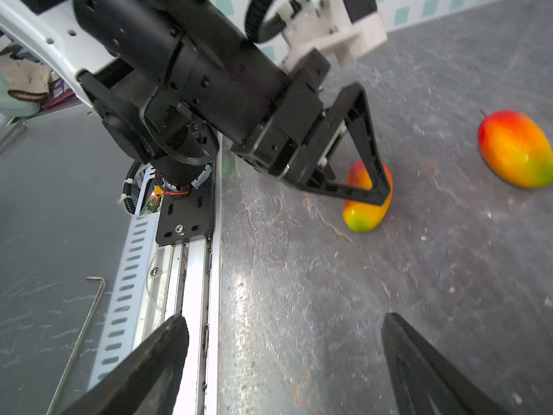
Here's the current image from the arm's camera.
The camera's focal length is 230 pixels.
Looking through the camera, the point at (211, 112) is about 14.1 centimetres away.
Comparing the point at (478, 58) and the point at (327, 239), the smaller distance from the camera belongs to the point at (327, 239).
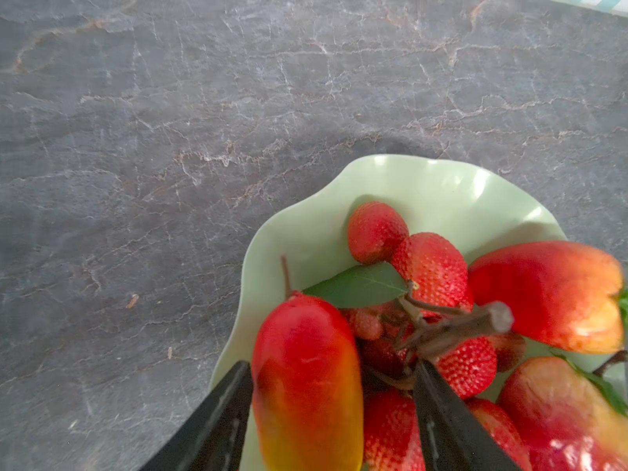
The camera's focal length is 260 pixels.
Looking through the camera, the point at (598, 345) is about 12.1 centimetres away.
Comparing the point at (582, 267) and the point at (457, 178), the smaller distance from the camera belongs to the point at (582, 267).
